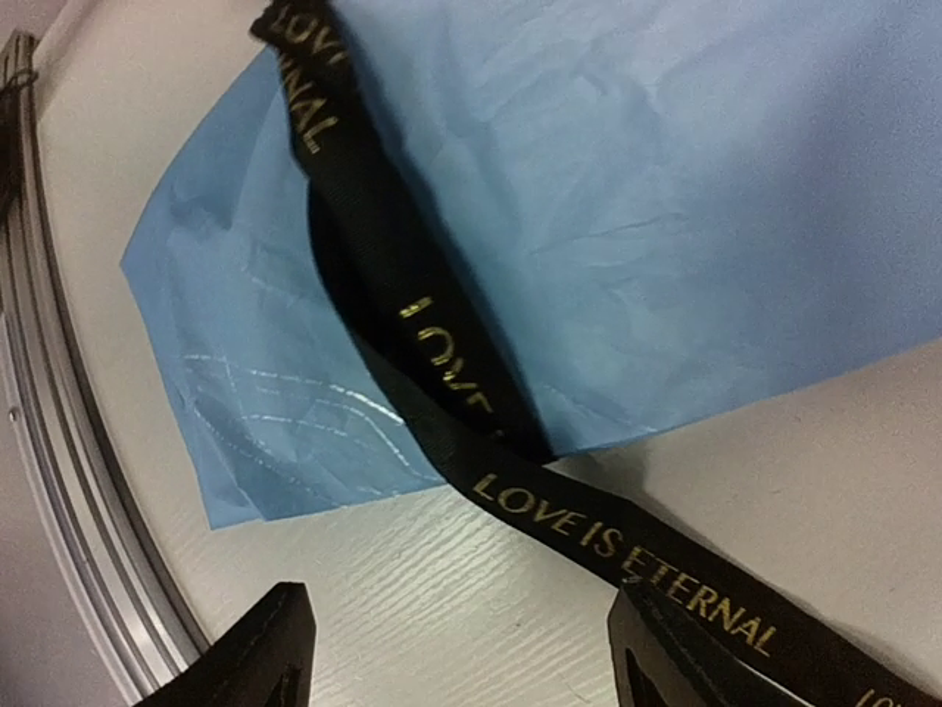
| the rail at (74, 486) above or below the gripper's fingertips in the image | above |
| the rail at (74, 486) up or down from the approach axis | down |
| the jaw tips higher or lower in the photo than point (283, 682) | higher |
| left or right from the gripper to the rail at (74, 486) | left |
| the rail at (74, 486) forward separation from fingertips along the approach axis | 10.9 centimeters |
